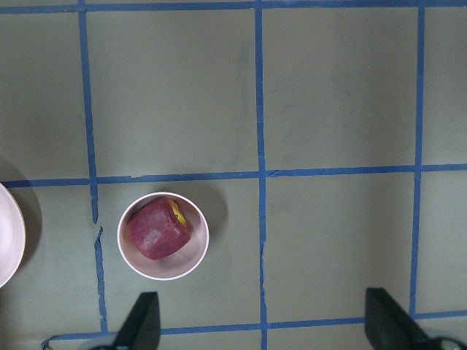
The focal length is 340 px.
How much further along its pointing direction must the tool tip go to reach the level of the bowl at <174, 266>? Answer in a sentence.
Along the gripper's pointing direction, the bowl at <174, 266> lies ahead of the fingertips by 0.307 m.
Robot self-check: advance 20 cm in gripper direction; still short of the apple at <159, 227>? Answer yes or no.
yes
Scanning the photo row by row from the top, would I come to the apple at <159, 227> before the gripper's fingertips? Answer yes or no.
Yes.
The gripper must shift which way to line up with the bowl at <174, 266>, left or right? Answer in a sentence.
For alignment with the bowl at <174, 266>, the direction of travel is left.
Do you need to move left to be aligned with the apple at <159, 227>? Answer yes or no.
yes
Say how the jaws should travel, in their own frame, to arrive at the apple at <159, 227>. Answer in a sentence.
It's 0.116 m to the left, 0.042 m down and 0.290 m forward in the gripper's frame.
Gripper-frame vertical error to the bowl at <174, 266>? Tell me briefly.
The gripper should go 0.102 m down.
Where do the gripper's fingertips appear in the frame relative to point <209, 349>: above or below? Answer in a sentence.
In the frame, the gripper's fingertips are above point <209, 349>.
